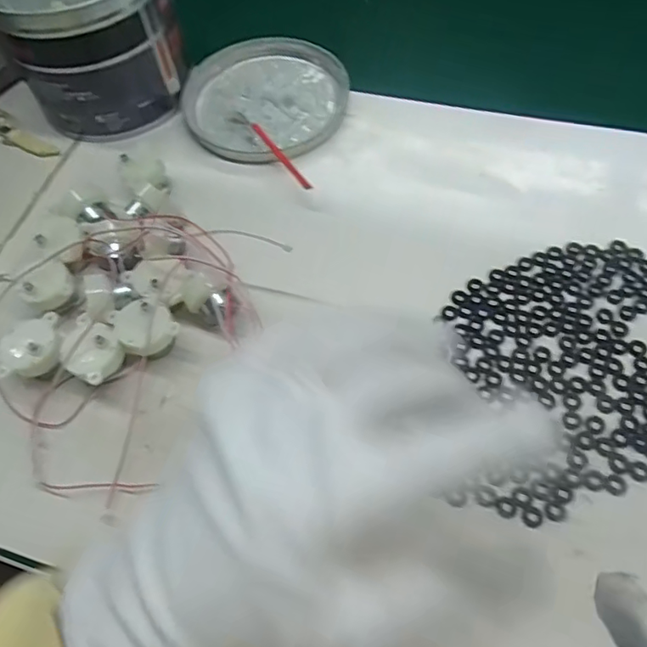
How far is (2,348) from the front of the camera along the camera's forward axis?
1.044 ft

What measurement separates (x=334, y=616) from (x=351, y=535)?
2.3cm

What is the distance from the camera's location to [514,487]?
0.919ft

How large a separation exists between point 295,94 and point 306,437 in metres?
0.35

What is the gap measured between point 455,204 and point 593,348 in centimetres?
13.1

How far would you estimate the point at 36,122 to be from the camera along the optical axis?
0.44 meters

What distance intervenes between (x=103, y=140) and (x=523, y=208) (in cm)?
32.2

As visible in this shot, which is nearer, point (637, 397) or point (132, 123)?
point (637, 397)

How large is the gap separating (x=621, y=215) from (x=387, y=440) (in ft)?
0.95

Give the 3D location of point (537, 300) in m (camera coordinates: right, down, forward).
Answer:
(0.131, -0.014, 0.333)

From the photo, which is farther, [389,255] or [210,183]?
[210,183]

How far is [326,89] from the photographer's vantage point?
0.44m

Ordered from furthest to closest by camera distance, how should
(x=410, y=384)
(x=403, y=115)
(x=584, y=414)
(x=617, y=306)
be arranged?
(x=403, y=115) → (x=617, y=306) → (x=584, y=414) → (x=410, y=384)

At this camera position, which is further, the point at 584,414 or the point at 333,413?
the point at 584,414

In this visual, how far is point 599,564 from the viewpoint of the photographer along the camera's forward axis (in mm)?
257

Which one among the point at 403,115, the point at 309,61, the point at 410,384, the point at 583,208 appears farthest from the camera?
the point at 309,61

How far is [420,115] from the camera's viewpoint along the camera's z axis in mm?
410

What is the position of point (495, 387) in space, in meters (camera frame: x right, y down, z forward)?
(0.097, 0.036, 0.307)

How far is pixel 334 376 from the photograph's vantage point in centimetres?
17.1

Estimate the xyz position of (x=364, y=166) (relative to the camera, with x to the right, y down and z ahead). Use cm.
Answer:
(3.0, -11.4, 39.4)

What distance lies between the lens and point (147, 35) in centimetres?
38.1

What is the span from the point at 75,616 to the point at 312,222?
26.3 cm

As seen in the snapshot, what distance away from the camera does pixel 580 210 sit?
36.3 cm
